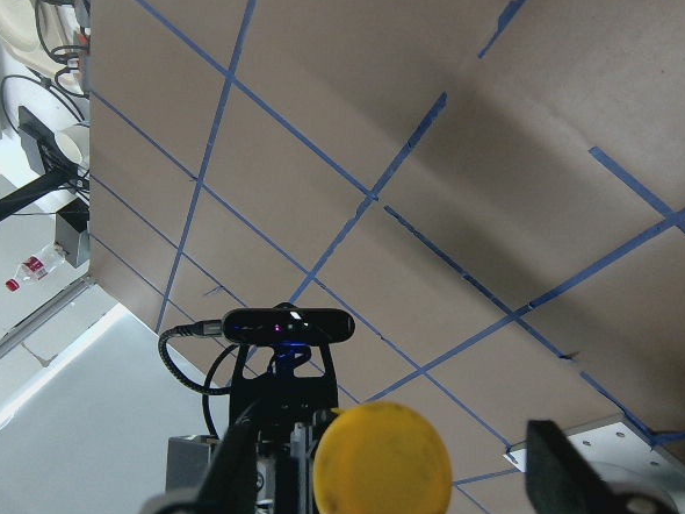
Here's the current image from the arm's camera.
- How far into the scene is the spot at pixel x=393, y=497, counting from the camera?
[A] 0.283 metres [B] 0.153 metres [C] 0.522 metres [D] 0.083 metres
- [B]
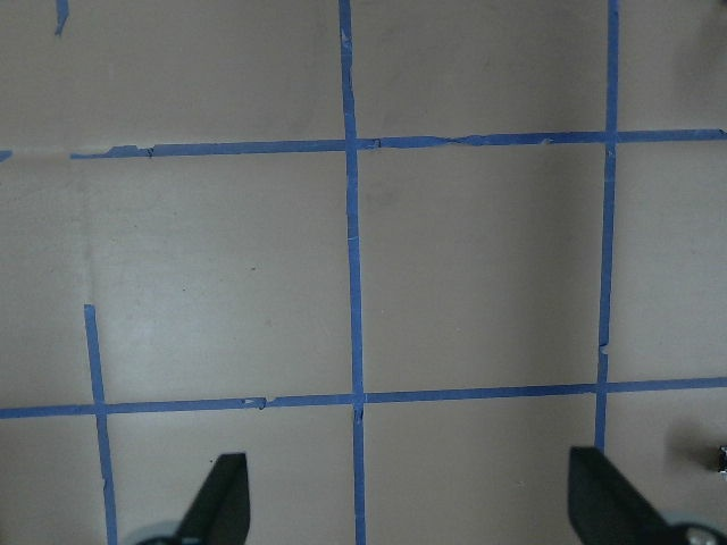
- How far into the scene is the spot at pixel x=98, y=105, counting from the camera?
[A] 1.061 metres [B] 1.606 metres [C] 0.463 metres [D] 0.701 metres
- [C]
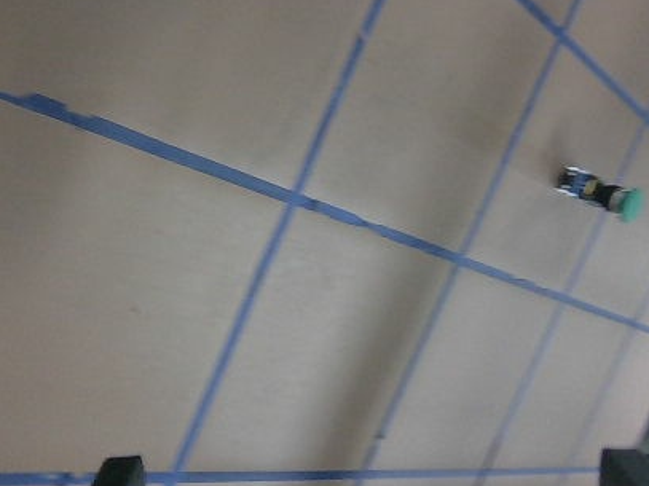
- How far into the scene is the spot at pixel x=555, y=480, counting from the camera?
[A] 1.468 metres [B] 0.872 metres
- [B]
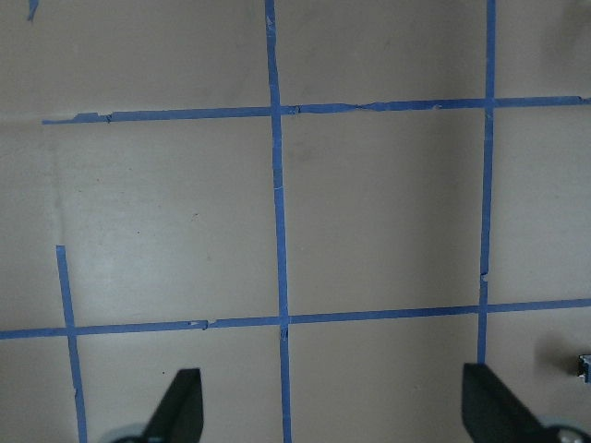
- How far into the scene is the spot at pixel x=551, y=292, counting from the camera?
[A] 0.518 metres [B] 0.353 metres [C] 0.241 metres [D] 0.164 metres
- [A]
